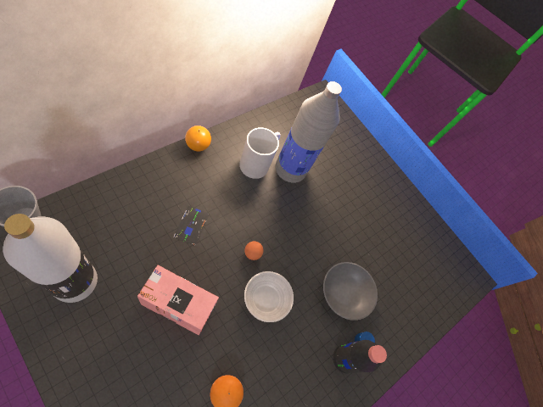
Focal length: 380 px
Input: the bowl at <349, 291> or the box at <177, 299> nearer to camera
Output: The box.
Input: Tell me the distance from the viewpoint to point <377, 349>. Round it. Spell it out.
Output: Twenty-seven inches.
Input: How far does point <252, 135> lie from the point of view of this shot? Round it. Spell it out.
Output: Thirty-six inches.
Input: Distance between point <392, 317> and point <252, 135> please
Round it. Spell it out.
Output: Twenty-two inches.
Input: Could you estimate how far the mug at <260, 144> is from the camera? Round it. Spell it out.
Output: Thirty-eight inches.
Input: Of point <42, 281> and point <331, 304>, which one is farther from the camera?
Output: Point <331, 304>.
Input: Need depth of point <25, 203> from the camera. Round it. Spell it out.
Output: Thirty-one inches.
